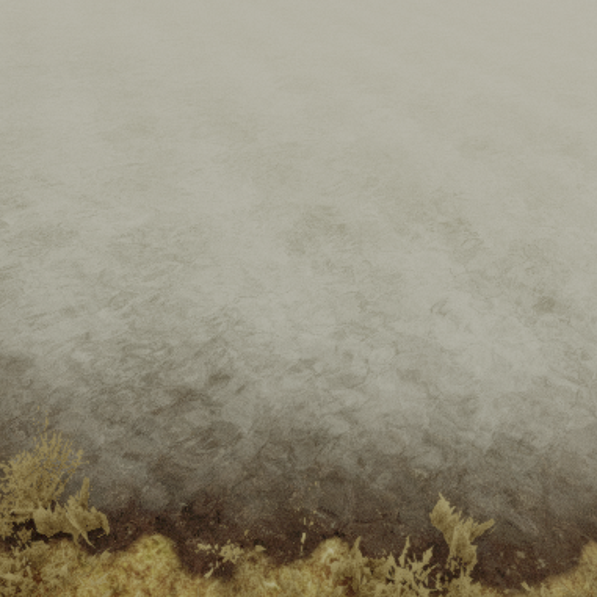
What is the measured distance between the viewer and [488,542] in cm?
401

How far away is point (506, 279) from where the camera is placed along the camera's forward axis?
7.21 meters

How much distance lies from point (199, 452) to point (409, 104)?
11.4 metres

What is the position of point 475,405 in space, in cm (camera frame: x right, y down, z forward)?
(188, 114, 528)

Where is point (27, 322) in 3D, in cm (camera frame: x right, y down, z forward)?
(-318, 29, 588)

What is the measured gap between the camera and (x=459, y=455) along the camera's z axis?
4.73 metres

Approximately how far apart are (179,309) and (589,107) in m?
13.2

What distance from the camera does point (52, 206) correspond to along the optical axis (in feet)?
26.5

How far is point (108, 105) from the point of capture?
11.7m

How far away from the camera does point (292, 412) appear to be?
5.02 metres

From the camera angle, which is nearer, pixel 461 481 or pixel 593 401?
pixel 461 481

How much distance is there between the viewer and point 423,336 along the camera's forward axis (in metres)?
6.11

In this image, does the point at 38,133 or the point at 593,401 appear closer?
the point at 593,401

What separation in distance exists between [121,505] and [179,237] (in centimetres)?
439

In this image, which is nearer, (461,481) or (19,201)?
(461,481)

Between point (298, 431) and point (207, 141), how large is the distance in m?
7.47

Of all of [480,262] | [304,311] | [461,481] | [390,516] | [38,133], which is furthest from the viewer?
[38,133]

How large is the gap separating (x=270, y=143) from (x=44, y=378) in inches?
278

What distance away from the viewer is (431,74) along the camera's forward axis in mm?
15546

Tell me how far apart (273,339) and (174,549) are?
2.65 metres

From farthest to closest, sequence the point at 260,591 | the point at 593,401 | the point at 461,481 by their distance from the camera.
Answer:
the point at 593,401
the point at 461,481
the point at 260,591

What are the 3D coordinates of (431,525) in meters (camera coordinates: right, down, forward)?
(1.12, 1.91, 4.11)

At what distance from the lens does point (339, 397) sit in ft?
17.2
